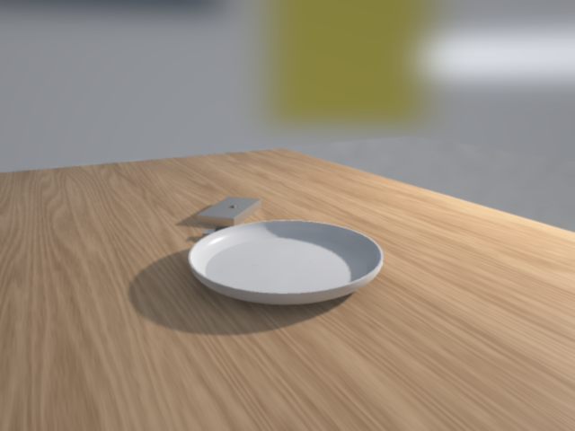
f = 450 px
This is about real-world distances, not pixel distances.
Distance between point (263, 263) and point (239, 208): 14.1 cm
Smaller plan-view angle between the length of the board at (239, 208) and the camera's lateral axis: 72°
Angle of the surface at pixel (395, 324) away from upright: 90°
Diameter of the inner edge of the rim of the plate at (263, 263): 14.8 cm
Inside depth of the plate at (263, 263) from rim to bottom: 1.3 cm
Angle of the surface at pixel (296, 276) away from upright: 90°
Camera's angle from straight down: 73°
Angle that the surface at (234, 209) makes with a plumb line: 88°
